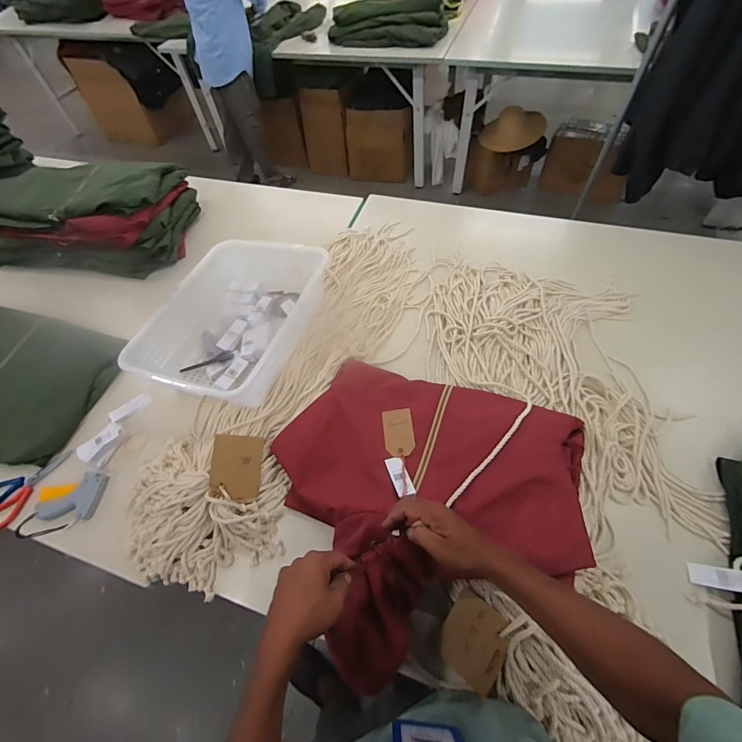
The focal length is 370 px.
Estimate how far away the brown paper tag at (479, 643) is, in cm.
54.2
